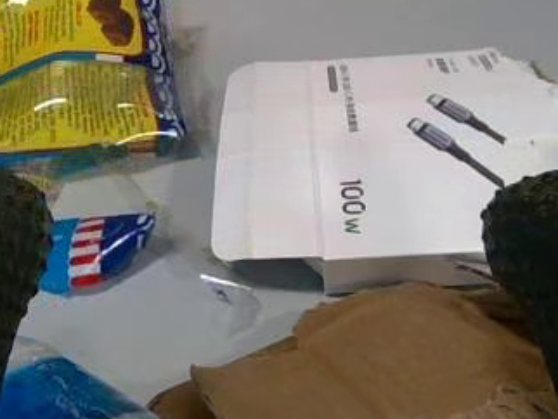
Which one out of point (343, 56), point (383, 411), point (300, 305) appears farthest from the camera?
point (343, 56)

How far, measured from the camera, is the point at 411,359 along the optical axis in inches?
6.59

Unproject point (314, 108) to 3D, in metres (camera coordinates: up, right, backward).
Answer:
(0.035, 0.012, -0.242)

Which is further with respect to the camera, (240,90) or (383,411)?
(240,90)

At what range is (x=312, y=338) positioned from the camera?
17.8 centimetres

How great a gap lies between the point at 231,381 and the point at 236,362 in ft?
0.04

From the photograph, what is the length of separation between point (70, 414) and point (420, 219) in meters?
0.11

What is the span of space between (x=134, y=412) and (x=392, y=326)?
7.0cm

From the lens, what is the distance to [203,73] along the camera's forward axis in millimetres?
281

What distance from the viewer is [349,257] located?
200 mm

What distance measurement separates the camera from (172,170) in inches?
9.59

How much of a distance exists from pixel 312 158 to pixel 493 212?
0.12 metres

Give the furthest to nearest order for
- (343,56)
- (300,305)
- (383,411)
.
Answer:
(343,56) → (300,305) → (383,411)

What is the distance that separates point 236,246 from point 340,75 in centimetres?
8.4

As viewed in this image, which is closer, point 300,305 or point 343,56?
point 300,305

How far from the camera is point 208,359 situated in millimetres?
194

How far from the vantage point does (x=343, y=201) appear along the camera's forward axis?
0.702 feet

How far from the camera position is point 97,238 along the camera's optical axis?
0.698ft

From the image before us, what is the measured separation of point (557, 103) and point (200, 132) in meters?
0.12

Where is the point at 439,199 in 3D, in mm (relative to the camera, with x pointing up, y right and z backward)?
(3, 47, -214)

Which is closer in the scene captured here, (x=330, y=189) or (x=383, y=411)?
(x=383, y=411)

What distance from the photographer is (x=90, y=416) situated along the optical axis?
0.447 ft

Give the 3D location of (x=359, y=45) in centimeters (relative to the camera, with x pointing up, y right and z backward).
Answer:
(6.9, 3.4, -29.6)
